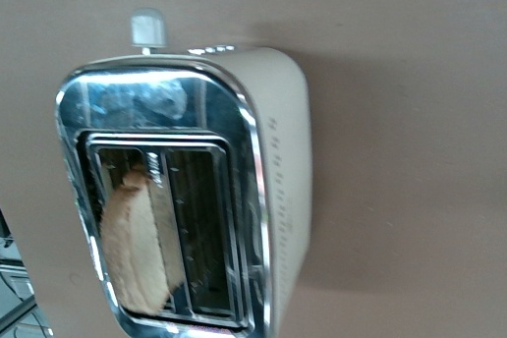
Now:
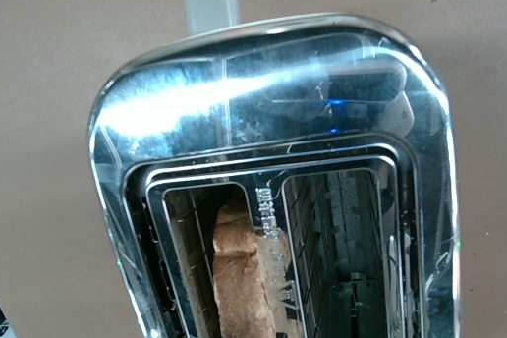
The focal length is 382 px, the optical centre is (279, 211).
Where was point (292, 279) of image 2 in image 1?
[171, 210]
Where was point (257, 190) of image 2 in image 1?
[149, 155]
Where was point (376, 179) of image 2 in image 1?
[214, 158]
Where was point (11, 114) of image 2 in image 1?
[19, 64]
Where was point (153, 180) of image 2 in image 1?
[92, 140]
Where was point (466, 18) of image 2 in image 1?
[361, 41]
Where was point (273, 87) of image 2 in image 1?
[156, 97]
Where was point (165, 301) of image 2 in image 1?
[98, 214]
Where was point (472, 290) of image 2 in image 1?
[356, 249]
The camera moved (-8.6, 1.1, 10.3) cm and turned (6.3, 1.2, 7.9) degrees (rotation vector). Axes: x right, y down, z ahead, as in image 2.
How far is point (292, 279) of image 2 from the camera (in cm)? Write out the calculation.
Match in image 1: (171, 210)
Lens distortion: small
Corrected for the turn = (171, 210) rotated by (-6.3, -1.2, -7.9) degrees = (165, 268)
Shift in x = 165 - 292 = -127 px
Pixels from centre = 165 - 279 = -114 px
Depth = (focal length * move right - pixels from centre * move ahead) / shift = (382 * (-8.6) - (-114) * 10.3) / (-127) = (-3285.2 - (-1174.2)) / (-127) = -2111 / (-127) = 16.6 cm
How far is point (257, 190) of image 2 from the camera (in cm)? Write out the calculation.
Match in image 1: (149, 155)
Lens distortion: small
Corrected for the turn = (149, 155) rotated by (-6.3, -1.2, -7.9) degrees = (137, 216)
Shift in x = 137 - 257 = -120 px
Pixels from centre = 137 - 279 = -142 px
Depth = (focal length * move right - pixels from centre * move ahead) / shift = (382 * (-8.6) - (-142) * 10.3) / (-120) = (-3285.2 - (-1462.6)) / (-120) = -1822.6 / (-120) = 15.2 cm
